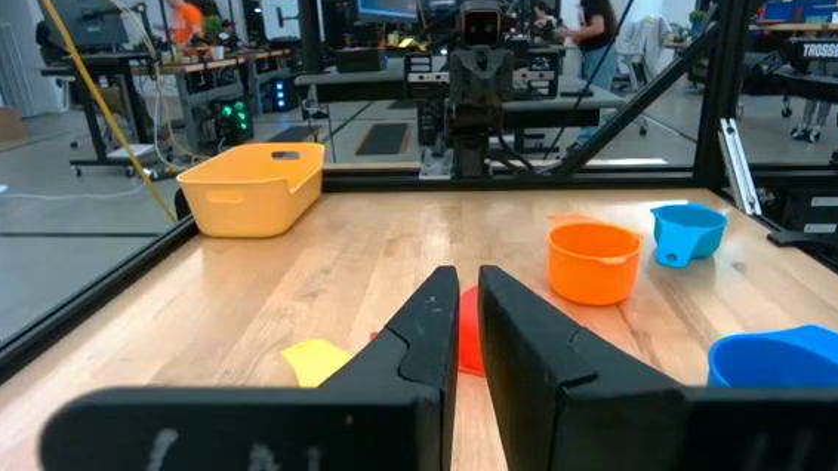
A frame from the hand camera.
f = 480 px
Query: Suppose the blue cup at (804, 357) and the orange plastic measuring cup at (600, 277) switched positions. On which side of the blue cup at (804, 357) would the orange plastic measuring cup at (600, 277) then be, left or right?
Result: Right
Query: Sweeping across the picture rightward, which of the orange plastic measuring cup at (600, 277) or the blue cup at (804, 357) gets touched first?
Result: The orange plastic measuring cup
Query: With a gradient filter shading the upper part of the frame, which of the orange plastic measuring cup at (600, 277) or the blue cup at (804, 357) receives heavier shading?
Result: The orange plastic measuring cup
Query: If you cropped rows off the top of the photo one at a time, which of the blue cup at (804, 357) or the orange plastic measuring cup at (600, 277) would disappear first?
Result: The orange plastic measuring cup
